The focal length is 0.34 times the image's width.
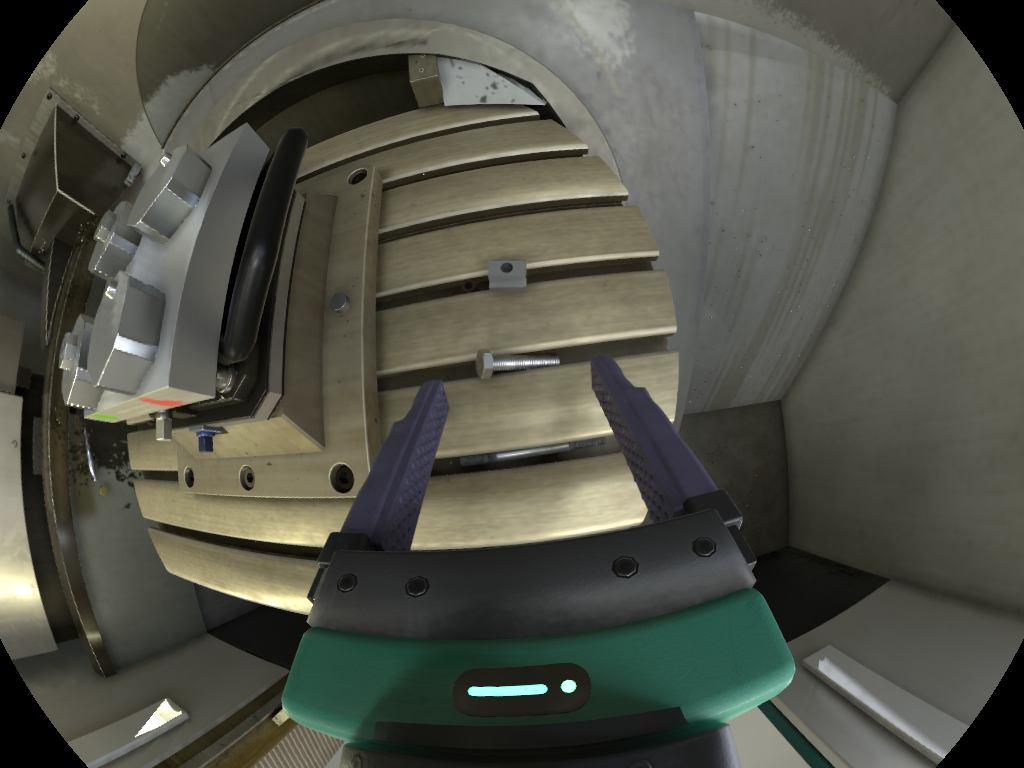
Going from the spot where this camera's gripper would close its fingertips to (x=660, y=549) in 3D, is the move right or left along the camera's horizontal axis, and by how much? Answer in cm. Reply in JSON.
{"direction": "right", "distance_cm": 2.4}

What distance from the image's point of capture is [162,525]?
25.2 centimetres

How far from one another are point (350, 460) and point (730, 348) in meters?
0.698

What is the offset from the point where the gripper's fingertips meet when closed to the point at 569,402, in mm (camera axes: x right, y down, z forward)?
(34, 12, 52)

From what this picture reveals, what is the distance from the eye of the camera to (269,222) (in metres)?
0.116

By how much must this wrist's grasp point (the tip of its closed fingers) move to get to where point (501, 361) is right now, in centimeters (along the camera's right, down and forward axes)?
(-1.0, -1.4, 5.4)

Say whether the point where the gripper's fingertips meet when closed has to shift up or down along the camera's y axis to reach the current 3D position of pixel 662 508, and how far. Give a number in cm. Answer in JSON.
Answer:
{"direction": "down", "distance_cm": 3.3}

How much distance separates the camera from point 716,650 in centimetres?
3.2

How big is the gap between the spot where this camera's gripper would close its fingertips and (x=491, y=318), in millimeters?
82

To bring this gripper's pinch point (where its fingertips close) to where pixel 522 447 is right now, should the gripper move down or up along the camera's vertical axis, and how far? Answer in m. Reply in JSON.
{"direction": "down", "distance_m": 0.041}

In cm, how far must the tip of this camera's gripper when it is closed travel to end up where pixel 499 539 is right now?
10.9

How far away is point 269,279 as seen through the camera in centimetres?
12.6

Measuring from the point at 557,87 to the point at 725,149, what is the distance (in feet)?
0.824

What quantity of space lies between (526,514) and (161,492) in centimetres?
42.0

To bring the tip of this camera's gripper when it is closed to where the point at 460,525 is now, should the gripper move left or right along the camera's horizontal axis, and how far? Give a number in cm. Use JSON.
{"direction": "left", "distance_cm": 3.7}

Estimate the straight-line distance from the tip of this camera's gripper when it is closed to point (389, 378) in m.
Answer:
0.131

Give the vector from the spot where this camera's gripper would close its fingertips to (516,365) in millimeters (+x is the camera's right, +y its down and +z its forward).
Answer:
(0, -12, 58)

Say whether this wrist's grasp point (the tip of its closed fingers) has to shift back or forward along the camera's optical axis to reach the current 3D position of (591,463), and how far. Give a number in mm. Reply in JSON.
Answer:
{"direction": "forward", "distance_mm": 44}

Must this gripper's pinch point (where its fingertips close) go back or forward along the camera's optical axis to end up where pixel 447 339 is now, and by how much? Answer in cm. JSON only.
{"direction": "forward", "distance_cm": 6.7}

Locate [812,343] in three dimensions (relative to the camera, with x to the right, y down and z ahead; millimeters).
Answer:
(714, -96, 596)
